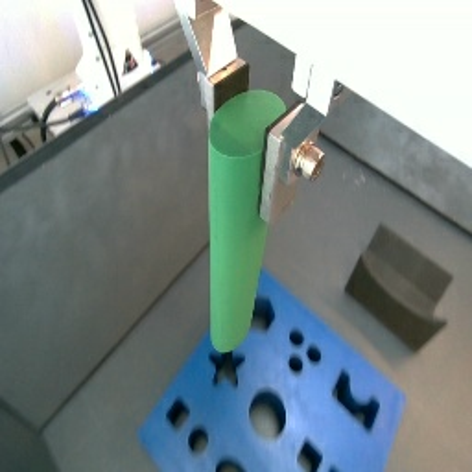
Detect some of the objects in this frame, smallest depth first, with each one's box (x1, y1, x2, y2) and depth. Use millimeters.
blue shape sorting board: [140, 271, 404, 472]; 346 mm
gray curved block: [347, 225, 452, 350]; 467 mm

